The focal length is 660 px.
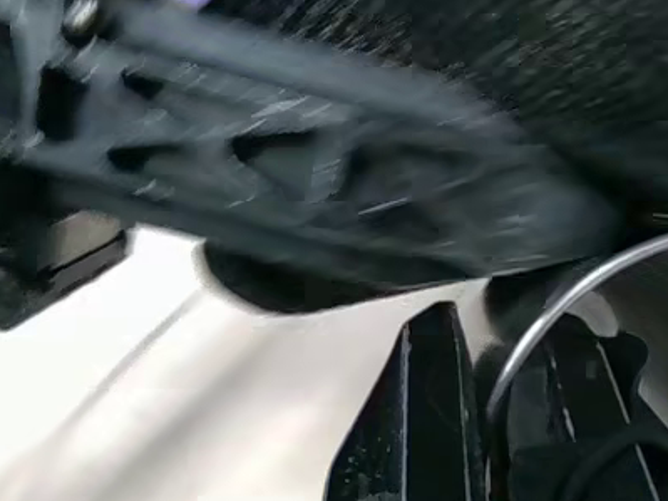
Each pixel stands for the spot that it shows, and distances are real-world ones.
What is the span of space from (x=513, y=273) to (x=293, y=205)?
28mm

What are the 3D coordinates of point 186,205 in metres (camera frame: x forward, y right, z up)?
(0.079, -0.017, 0.005)

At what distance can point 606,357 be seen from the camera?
0.07 metres

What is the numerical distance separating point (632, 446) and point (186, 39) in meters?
0.07

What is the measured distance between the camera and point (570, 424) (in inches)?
2.56

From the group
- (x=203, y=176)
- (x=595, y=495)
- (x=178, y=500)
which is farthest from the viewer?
(x=178, y=500)

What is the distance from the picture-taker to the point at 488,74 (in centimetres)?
7.5

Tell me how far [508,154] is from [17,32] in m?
0.06

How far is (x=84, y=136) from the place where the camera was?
8.2 cm

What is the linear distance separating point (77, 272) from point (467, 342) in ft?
0.19

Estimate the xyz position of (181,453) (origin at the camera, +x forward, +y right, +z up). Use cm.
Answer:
(20.4, -4.6, -6.1)

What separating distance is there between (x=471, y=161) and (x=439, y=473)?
35 mm

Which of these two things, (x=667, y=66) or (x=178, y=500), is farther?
(x=178, y=500)

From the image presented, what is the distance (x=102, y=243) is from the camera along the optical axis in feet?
0.34

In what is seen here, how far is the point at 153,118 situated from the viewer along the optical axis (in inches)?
3.12

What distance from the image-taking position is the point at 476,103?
0.08 metres

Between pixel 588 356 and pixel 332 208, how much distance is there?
33 mm

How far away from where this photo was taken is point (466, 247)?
0.249 feet

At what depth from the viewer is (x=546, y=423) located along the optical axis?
2.67 inches

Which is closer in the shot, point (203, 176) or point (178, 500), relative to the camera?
point (203, 176)

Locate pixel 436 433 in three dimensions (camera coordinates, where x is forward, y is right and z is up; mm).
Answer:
(65, 10, -18)

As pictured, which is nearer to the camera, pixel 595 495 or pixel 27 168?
pixel 595 495

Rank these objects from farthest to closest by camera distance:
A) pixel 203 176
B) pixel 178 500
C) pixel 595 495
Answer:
pixel 178 500
pixel 203 176
pixel 595 495
